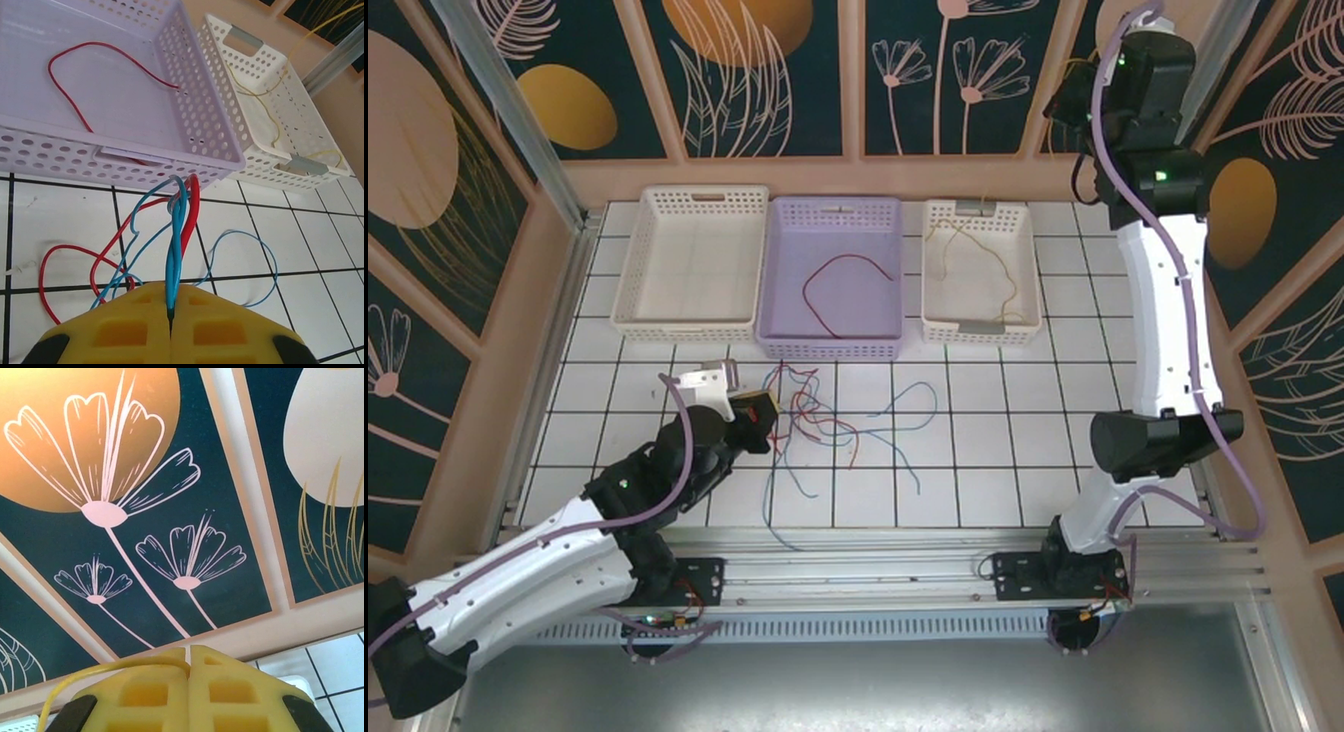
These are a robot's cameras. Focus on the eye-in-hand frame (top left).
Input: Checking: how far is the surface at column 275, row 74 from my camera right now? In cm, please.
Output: Its depth is about 65.5 centimetres.
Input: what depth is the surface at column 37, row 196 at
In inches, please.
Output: Close to 11.2 inches.
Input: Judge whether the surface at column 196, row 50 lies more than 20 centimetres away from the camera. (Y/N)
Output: Y.
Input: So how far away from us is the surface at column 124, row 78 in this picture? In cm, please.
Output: About 44.6 centimetres from the camera.
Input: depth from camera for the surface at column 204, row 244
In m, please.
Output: Maybe 0.367 metres.
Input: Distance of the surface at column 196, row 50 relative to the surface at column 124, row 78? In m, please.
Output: That's roughly 0.107 metres.
